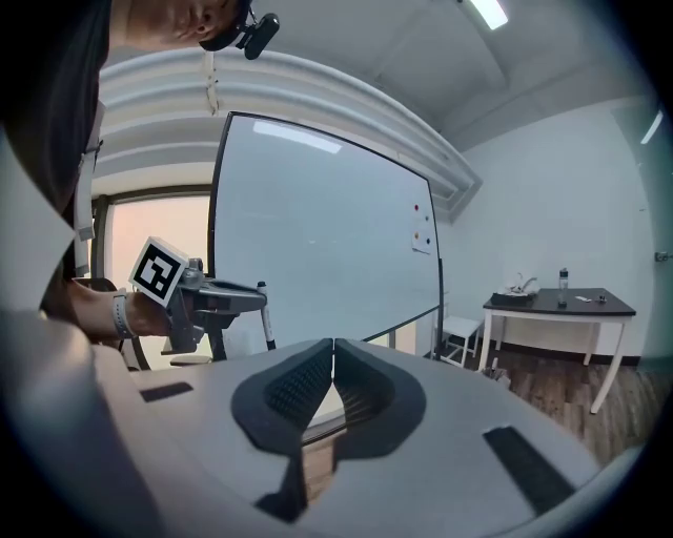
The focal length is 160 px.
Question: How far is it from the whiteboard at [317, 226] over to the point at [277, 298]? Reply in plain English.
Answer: Around 0.274 m.

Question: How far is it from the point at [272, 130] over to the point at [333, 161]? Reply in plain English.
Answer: Around 0.265 m.

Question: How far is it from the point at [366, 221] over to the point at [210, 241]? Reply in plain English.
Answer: Around 0.564 m.

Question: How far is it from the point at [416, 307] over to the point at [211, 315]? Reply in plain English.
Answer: Around 0.896 m.

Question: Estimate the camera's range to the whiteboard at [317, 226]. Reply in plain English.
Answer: That's 0.537 m.

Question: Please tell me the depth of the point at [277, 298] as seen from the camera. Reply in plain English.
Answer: The camera is 0.459 m from the point at [277, 298].

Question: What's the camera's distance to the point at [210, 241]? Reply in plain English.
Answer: The camera is 0.371 m from the point at [210, 241].

